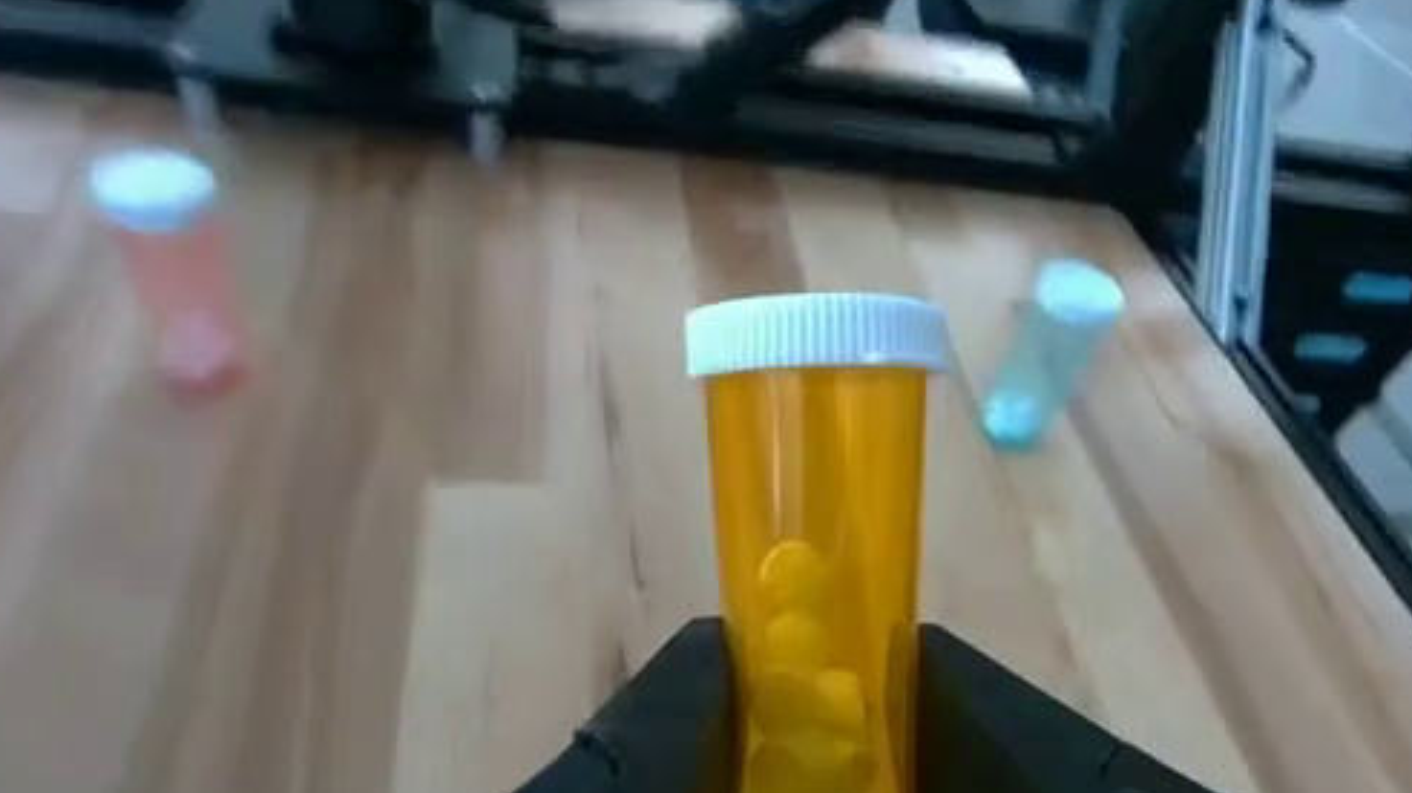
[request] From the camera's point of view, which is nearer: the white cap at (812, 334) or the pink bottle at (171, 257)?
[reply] the white cap
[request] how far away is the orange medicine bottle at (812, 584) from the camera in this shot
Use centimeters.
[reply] 8.9 cm
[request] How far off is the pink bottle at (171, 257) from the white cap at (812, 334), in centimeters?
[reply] 21.8 cm
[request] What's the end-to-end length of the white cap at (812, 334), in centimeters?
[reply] 2.6 cm
